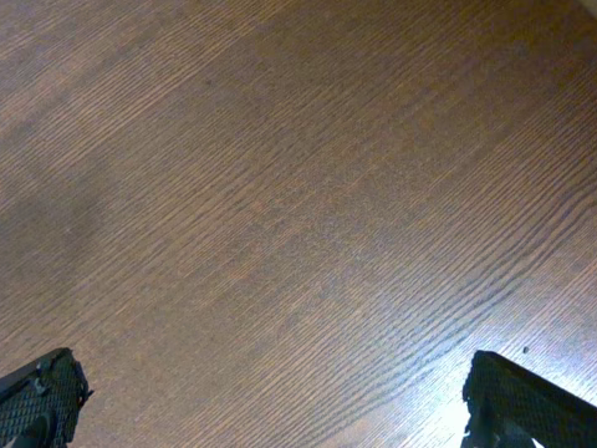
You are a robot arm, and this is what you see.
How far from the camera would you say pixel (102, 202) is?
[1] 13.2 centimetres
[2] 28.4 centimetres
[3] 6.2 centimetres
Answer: [2]
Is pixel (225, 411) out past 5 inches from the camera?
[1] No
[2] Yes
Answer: [2]
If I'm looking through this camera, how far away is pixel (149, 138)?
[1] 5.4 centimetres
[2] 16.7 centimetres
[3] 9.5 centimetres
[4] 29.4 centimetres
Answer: [4]
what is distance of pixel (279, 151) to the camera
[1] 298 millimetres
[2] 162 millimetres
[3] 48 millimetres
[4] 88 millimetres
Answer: [1]
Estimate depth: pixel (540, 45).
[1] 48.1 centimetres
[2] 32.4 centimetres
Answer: [2]
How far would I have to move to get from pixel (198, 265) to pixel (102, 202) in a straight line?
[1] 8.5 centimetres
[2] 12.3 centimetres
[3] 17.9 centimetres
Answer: [1]
